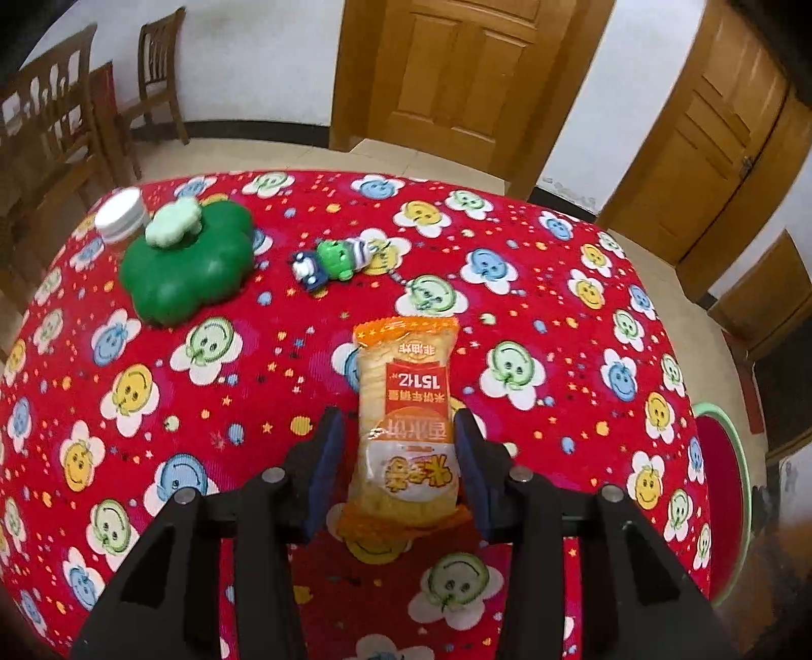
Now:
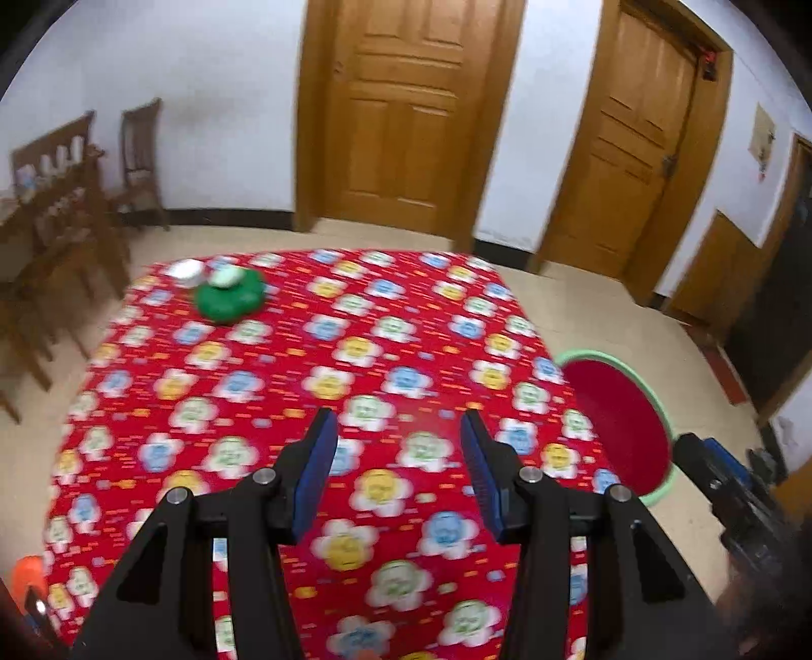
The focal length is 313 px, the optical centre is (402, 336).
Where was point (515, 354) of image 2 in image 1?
[670, 433]
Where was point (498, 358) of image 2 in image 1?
[654, 442]
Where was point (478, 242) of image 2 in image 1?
[536, 190]
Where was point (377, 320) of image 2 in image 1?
[480, 348]
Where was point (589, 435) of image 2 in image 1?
[706, 557]
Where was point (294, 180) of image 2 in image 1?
[335, 93]
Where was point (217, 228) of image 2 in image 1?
[242, 141]
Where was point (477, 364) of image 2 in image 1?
[632, 458]
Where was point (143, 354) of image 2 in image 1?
[51, 372]
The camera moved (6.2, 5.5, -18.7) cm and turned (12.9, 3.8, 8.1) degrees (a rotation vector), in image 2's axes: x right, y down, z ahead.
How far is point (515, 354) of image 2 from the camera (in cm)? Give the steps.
Match in image 1: (670, 433)
Lens distortion: too large to triangulate
Depth by eye ≈ 33.3 cm
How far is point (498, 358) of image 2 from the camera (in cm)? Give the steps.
Match in image 1: (654, 442)
Lens distortion: too large to triangulate
Depth by eye ≈ 32.6 cm
